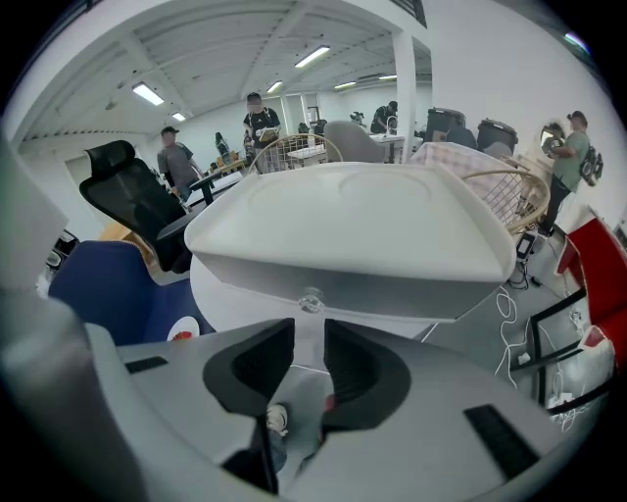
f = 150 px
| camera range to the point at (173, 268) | 58.6 centimetres |
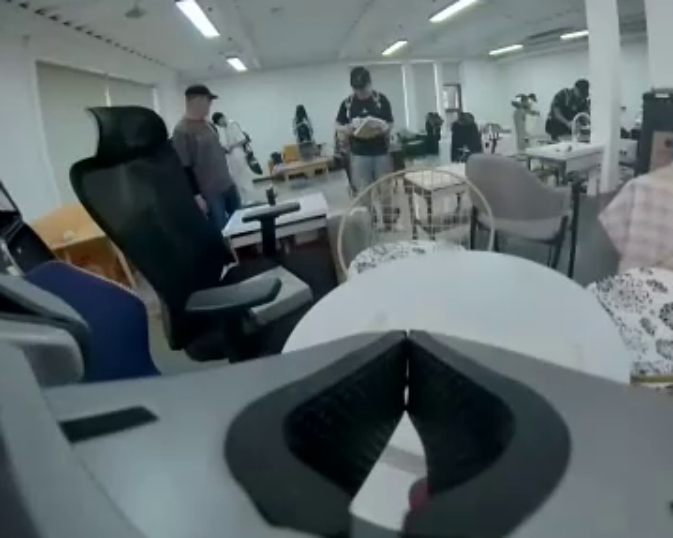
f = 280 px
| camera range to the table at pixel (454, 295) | 47.8 centimetres |
